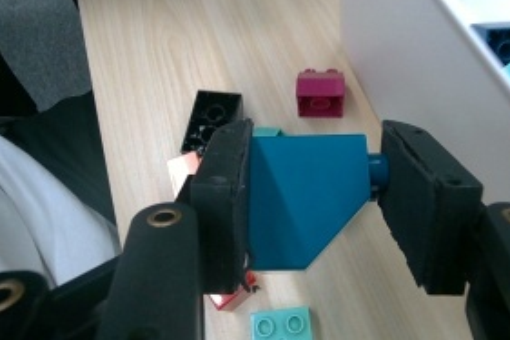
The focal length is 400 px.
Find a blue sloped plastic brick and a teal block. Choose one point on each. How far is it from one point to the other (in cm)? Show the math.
Blue sloped plastic brick: pixel (311, 184), depth ~ 9.7 cm
Teal block: pixel (282, 326), depth ~ 20.7 cm
Offset in the image plane ~ 9.1 cm
Depth offset = 20.7 - 9.7 = 11.0 cm
Distance = sqrt(offset in the image plane**2 + depth offset**2) = sqrt(9.1**2 + 11.0**2) = 14.3 cm
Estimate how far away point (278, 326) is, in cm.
20.7
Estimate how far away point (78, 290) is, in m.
0.063
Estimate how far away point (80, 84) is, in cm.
108.1
